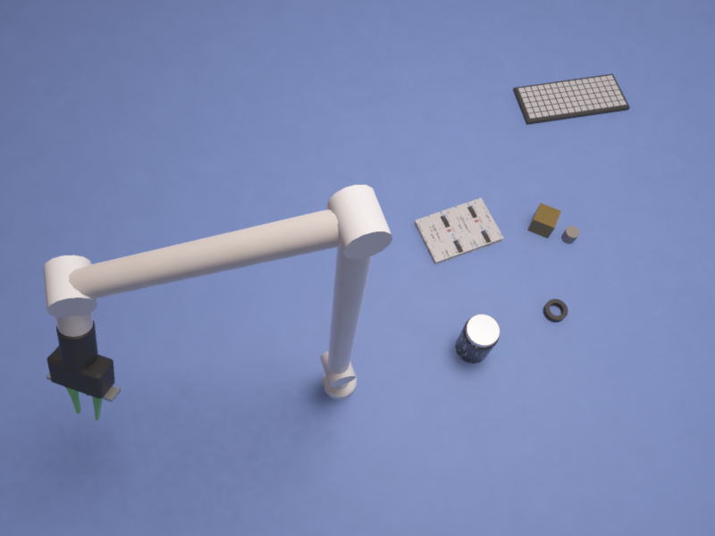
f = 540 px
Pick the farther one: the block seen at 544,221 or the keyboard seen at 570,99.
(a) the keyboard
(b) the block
a
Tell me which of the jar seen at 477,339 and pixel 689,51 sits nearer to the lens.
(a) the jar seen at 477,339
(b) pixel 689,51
a
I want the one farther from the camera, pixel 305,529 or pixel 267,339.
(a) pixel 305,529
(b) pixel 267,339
b
